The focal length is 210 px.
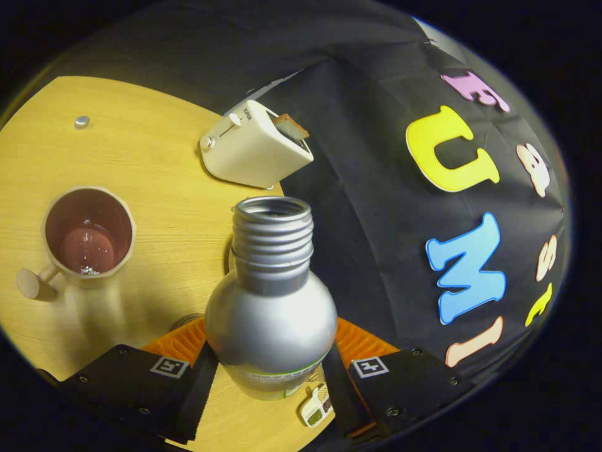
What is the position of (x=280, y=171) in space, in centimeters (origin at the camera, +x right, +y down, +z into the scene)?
(-4.4, -14.3, 44.9)

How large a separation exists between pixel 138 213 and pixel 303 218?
0.283m

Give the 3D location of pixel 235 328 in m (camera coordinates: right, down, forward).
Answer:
(-0.026, 0.049, 0.073)

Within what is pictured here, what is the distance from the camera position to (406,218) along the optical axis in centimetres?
54.4

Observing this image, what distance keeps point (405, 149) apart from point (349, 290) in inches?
20.97

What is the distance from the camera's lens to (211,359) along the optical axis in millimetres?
82

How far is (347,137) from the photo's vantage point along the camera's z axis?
1.985ft

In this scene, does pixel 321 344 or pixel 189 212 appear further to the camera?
pixel 189 212

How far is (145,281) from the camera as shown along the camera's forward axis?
20.0 cm

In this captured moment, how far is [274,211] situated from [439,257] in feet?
1.984

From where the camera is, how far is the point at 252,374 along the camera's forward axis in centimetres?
7.4

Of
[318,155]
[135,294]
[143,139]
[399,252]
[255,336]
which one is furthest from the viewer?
[318,155]

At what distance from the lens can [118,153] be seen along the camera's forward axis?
0.221 meters

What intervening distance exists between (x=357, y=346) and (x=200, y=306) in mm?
248

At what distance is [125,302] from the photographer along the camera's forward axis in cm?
16.1

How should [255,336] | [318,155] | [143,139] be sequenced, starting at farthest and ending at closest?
[318,155] > [143,139] > [255,336]

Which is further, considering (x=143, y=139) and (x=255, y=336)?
(x=143, y=139)

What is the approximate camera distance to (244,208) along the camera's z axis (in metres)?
0.079

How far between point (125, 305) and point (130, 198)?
0.584 feet

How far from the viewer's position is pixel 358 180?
0.596 m

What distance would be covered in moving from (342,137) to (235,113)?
0.391m

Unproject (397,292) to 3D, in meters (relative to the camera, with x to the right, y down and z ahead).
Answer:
(0.301, 0.226, 0.550)

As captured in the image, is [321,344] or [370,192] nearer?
[321,344]
